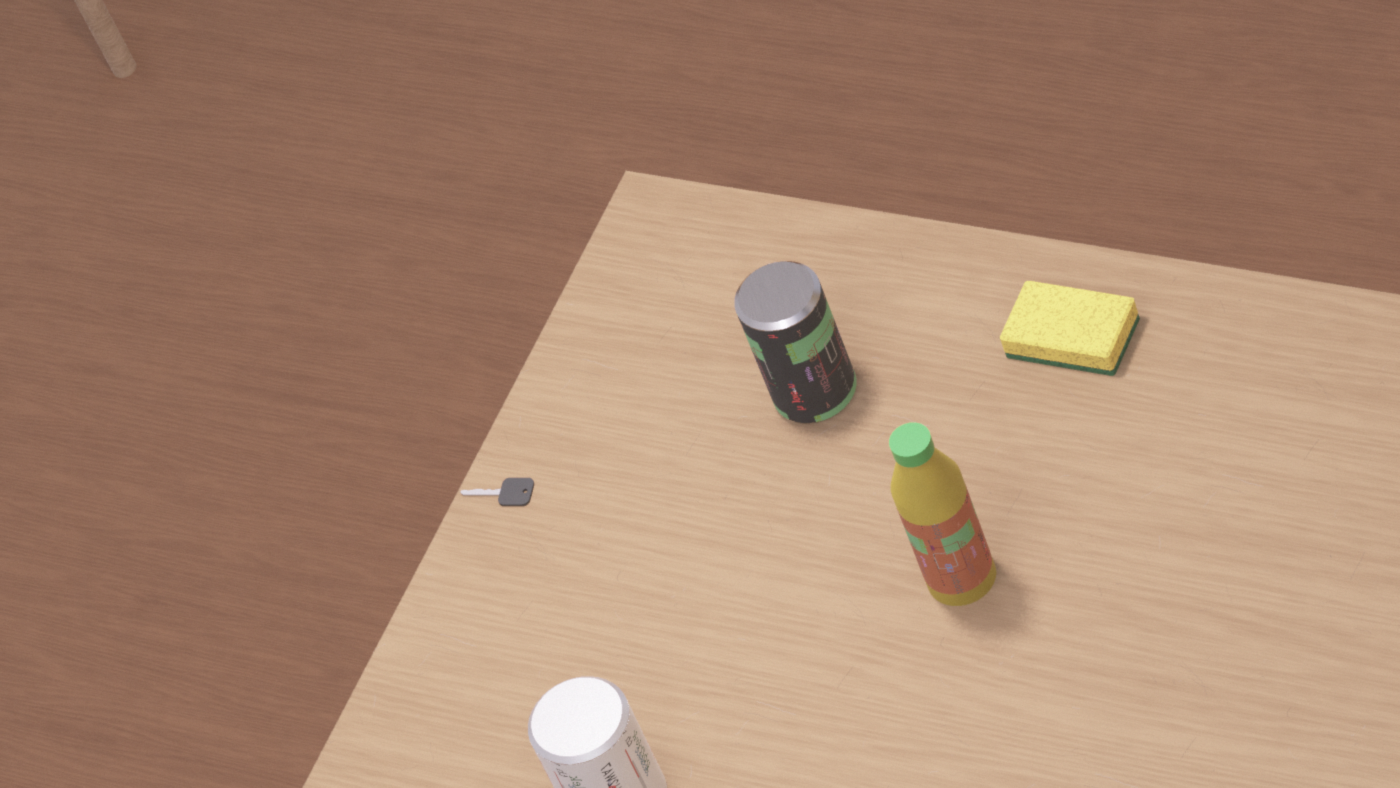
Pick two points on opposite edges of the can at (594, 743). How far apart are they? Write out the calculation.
Real span ~ 7.2 cm
Edge pixels: (544, 768), (637, 723)
Apparent span = sqrt((637 - 544)**2 + (768 - 723)**2) = 103 px
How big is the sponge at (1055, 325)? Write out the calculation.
Real span ~ 9.4 cm
Edge pixels: (1009, 318), (1130, 338)
Apparent span = sqrt((1130 - 1009)**2 + (338 - 318)**2) = 123 px
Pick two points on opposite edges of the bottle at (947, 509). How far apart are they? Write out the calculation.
Real span ~ 5.1 cm
Edge pixels: (904, 526), (971, 500)
Apparent span = sqrt((971 - 904)**2 + (526 - 500)**2) = 72 px
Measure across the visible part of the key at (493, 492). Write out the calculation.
Real span ~ 5.6 cm
Edge pixels: (461, 492), (532, 492)
Apparent span = 532 - 461 = 71 px
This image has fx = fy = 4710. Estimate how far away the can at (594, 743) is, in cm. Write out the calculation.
Depth = focal length * real span / apparent span = 4710 * 7.2 / 103 = 329.2 cm
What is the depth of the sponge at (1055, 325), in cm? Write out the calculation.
Depth = focal length * real span / apparent span = 4710 * 9.4 / 123 = 360.0 cm
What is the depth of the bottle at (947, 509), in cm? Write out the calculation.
Depth = focal length * real span / apparent span = 4710 * 5.1 / 72 = 333.6 cm
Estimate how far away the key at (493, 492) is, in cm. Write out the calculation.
Depth = focal length * real span / apparent span = 4710 * 5.6 / 71 = 371.5 cm
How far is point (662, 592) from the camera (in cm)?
349.9
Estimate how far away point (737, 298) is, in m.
3.495
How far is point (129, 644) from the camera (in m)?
4.846
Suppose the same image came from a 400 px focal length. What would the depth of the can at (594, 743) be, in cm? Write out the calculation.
Depth = focal length * real span / apparent span = 400 * 7.2 / 103 = 28.0 cm
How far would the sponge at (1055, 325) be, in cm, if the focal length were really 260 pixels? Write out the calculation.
Depth = focal length * real span / apparent span = 260 * 9.4 / 123 = 19.9 cm
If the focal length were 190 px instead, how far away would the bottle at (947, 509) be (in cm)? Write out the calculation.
Depth = focal length * real span / apparent span = 190 * 5.1 / 72 = 13.5 cm
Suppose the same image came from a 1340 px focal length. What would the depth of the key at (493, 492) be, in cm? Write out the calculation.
Depth = focal length * real span / apparent span = 1340 * 5.6 / 71 = 105.7 cm
